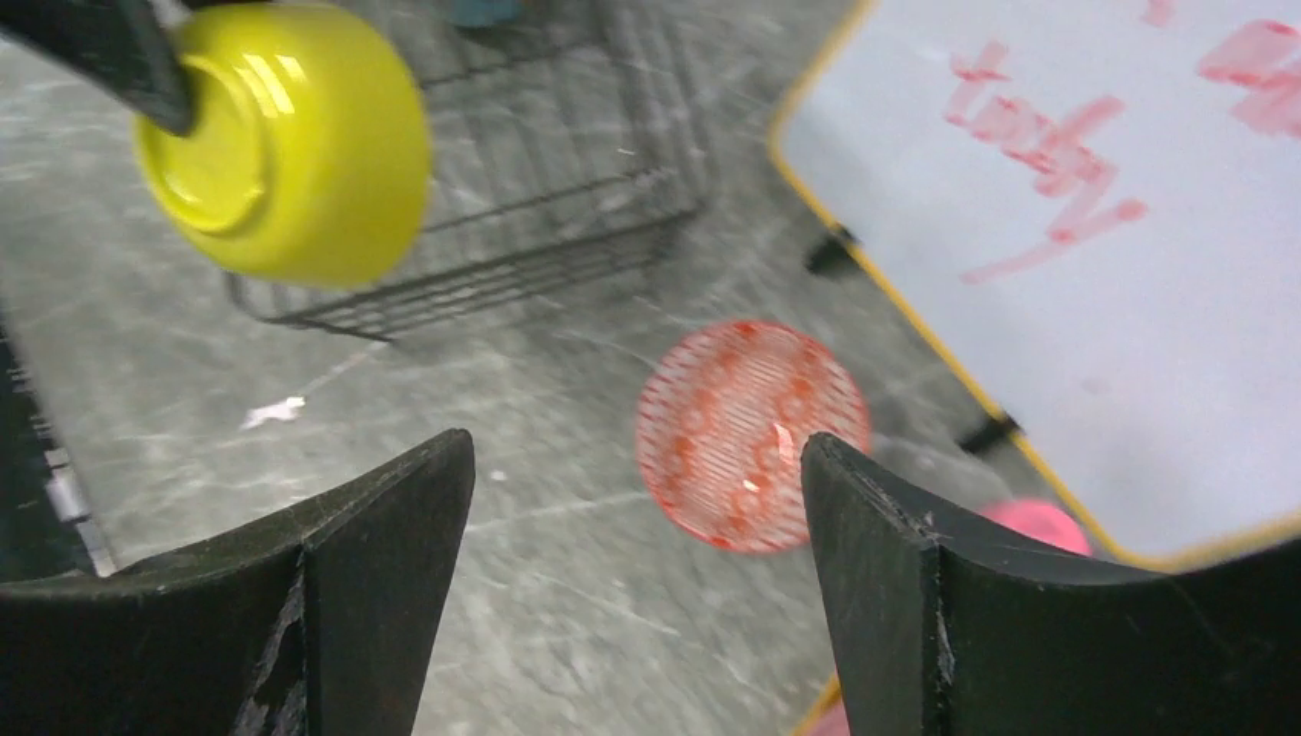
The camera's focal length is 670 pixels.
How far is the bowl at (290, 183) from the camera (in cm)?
23.7
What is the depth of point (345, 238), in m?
0.241
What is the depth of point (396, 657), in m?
0.108
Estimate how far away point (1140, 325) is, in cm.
33.6
